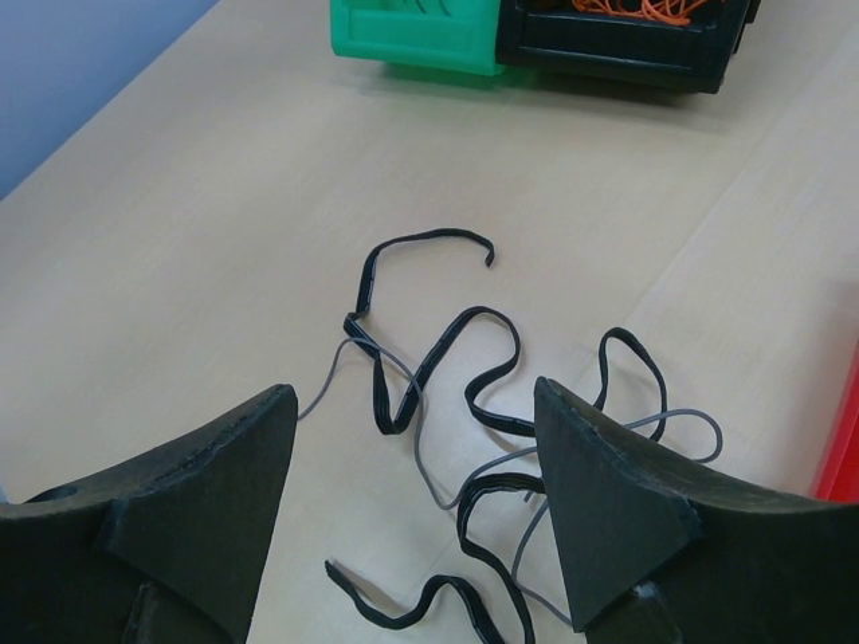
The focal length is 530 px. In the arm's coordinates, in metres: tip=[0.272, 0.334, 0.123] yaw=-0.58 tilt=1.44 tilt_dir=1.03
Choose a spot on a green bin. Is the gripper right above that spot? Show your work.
Green bin: pixel (416, 34)
Spot straight below the gripper: (488, 484)
Gap right in the image ≈ -0.014 m
Gap up in the image ≈ 0.257 m
Image right, in the arm's axes = (cos(yaw), sin(yaw)) = (cos(-0.58), sin(-0.58)) = (0.836, -0.548)
Image up, in the arm's axes = (-sin(yaw), cos(yaw)) = (0.548, 0.836)
Move = gap right · image right + gap up · image up = -0.014 · (0.836, -0.548) + 0.257 · (0.548, 0.836) = (0.129, 0.223) m
Goal = tip + move = (0.272, 0.334) + (0.129, 0.223) = (0.401, 0.557) m
Distance to move = √(0.129² + 0.223²) = 0.258 m
Lined up (within 0.02 m)? 0.258 ≥ 0.02, so no
